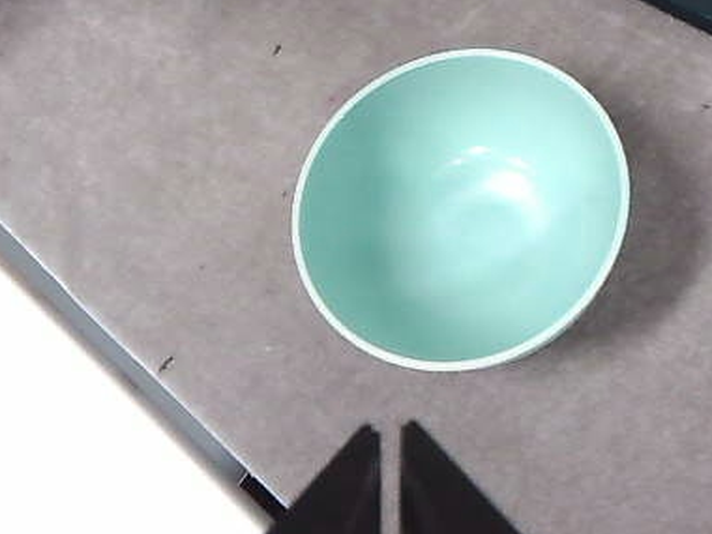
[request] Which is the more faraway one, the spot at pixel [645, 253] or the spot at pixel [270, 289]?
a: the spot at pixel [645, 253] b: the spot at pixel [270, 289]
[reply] b
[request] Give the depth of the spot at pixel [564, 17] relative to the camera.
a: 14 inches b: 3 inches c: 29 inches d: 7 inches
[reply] a
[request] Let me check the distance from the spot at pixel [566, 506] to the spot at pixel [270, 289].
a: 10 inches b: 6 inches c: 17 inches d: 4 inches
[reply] b
